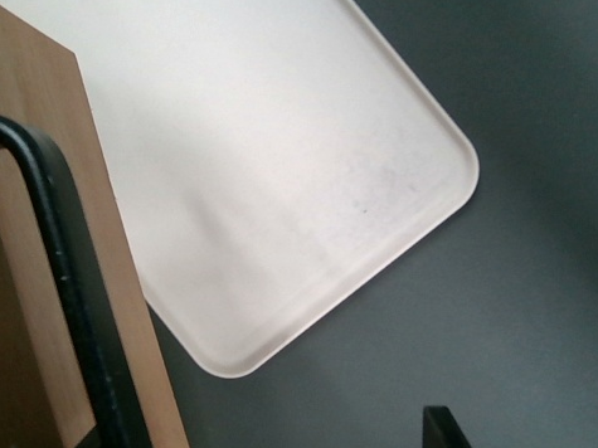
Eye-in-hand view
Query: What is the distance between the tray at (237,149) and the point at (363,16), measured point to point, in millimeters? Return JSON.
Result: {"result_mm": 137}
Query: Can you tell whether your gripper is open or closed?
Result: No, too little of the gripper is in view to tell.
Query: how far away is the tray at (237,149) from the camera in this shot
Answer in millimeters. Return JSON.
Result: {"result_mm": 386}
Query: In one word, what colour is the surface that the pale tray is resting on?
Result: Grey
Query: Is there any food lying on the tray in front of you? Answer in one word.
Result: No
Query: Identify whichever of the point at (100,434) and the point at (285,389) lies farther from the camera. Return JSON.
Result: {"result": "point at (285,389)"}
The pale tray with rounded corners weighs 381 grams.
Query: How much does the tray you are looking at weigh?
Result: 381 grams
